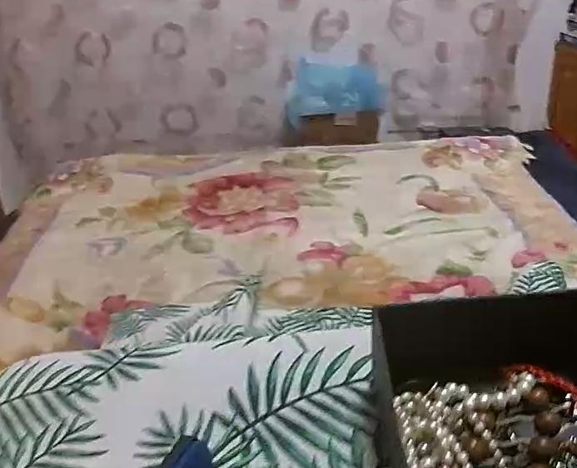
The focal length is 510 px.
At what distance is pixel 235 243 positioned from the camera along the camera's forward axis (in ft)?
3.275

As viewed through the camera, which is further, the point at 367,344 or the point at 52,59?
the point at 52,59

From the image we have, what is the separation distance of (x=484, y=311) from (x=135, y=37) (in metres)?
1.940

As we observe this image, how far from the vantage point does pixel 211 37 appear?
189.4cm

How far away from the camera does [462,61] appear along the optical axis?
195.3cm

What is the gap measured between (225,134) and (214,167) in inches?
31.15

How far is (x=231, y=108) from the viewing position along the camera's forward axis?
203.4 cm

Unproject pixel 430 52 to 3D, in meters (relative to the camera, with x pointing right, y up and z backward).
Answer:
(0.541, 0.755, -1.952)

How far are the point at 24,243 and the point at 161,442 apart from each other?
89.3 centimetres

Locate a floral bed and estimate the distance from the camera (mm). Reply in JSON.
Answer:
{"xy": [264, 222], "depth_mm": 1068}

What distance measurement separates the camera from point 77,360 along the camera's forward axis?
32.5cm

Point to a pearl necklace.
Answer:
(426, 438)

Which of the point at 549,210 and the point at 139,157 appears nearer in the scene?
the point at 549,210

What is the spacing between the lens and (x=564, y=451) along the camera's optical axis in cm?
20.0

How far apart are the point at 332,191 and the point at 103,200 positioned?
54.7 cm

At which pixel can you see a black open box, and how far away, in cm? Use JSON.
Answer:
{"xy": [497, 342], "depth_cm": 26.3}

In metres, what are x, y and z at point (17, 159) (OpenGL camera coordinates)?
(-1.215, 0.353, -2.024)

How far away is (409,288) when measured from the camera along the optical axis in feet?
2.651

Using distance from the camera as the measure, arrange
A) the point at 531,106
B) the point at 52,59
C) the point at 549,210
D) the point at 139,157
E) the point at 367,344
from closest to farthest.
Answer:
1. the point at 367,344
2. the point at 549,210
3. the point at 139,157
4. the point at 52,59
5. the point at 531,106

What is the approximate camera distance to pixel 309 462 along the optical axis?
242 millimetres
